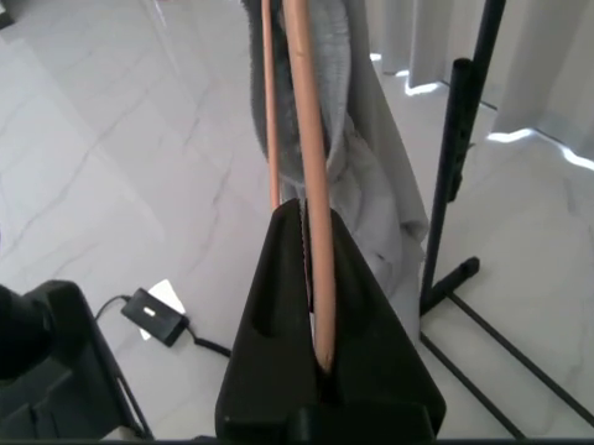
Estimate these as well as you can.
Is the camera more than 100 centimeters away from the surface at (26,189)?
yes
